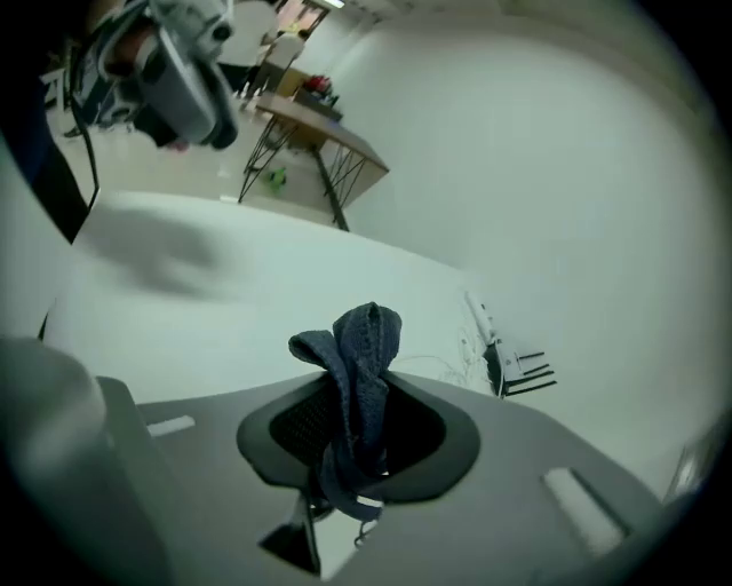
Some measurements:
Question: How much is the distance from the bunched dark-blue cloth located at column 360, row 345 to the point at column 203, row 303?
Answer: About 19 centimeters.

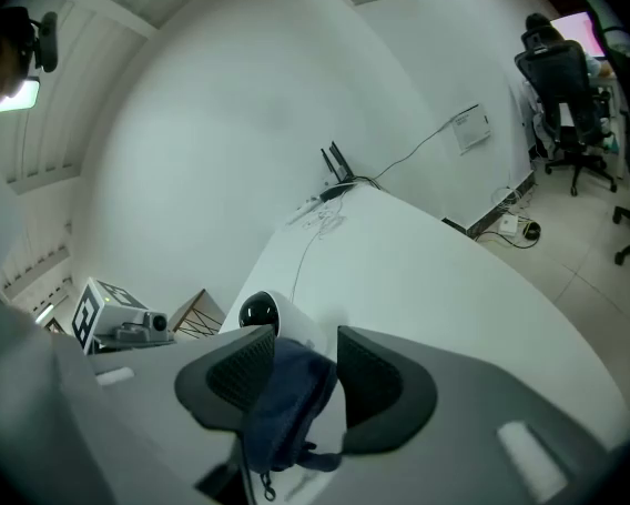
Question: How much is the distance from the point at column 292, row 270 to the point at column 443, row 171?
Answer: About 105 centimeters.

